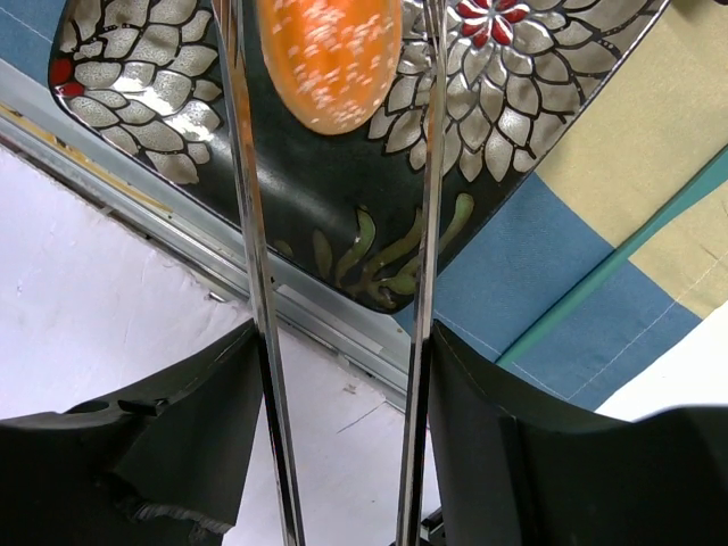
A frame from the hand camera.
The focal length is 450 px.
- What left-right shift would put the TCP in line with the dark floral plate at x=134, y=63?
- Left 9.5cm.
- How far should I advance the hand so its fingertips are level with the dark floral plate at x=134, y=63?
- Roughly 11.3cm.
